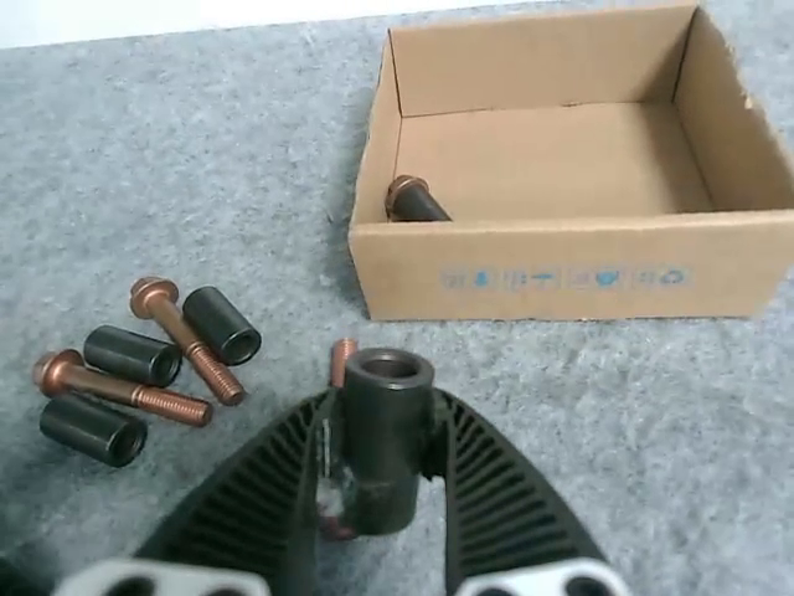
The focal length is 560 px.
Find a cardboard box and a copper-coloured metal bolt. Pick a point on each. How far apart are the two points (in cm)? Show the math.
Cardboard box: pixel (602, 160), depth ≈ 27.7 cm
Copper-coloured metal bolt: pixel (58, 371), depth ≈ 21.9 cm
Difference across the image ≈ 25.1 cm
Depth difference = 27.7 - 21.9 = 5.8 cm
Total distance = √(difference across the image² + depth difference²) = √(25.1² + 5.8²) = 25.8 cm
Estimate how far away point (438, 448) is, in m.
0.114
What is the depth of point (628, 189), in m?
0.263
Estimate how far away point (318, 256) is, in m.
0.259
